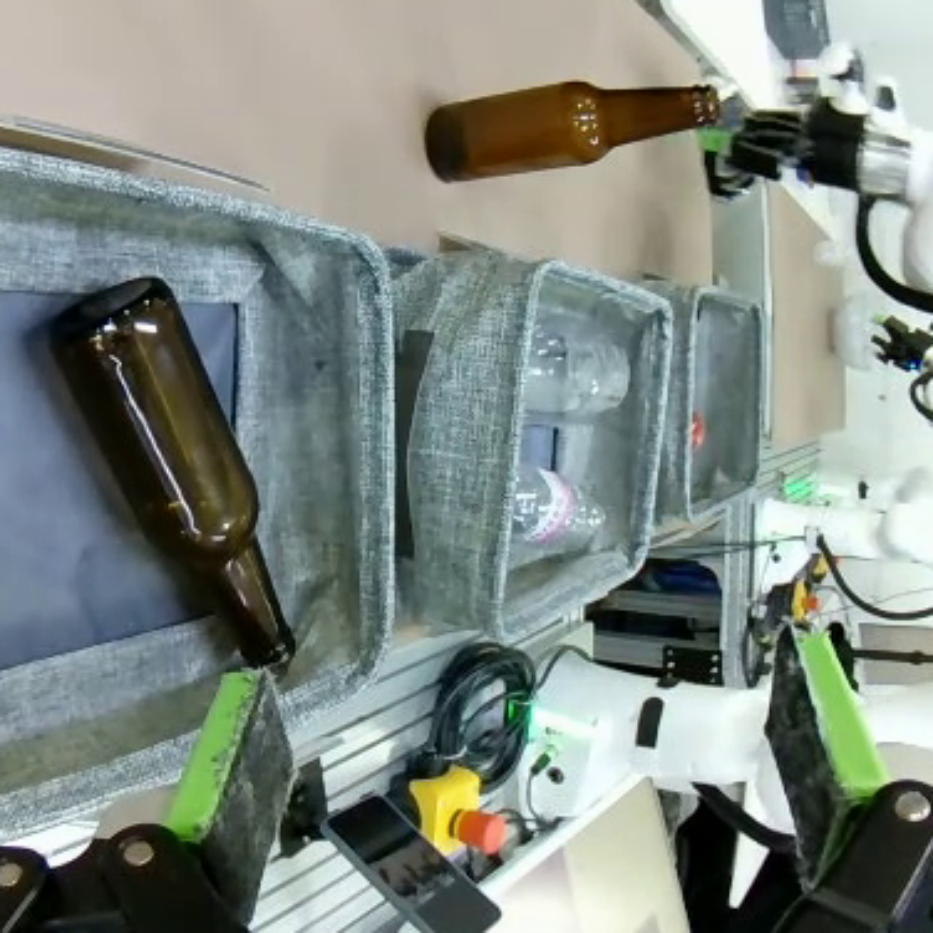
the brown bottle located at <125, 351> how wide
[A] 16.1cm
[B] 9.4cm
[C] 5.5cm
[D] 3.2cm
C
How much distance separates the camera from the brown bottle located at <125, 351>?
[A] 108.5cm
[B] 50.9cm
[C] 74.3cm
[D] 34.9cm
D
